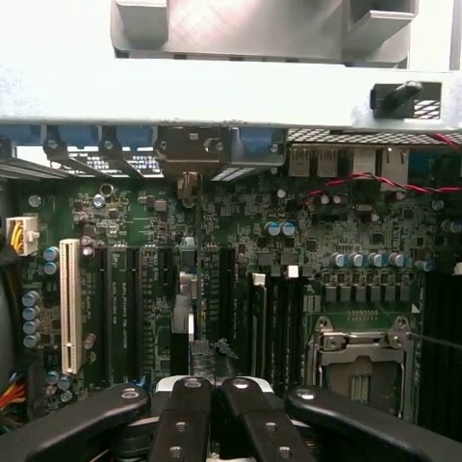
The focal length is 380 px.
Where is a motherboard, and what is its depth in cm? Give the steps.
Position in the image: (294, 267)
Opposite edges: (23, 276), (424, 284)
Size in pixels = sqrt((424 - 23)^2 + (284 - 276)^2) = 401 px
True size ≈ 27.3 cm
Depth = focal length * true size / size in pixels = 380 * 27.3 / 401 = 25.9 cm
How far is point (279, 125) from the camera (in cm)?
10.2
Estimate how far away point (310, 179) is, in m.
0.25
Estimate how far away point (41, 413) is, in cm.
24.6
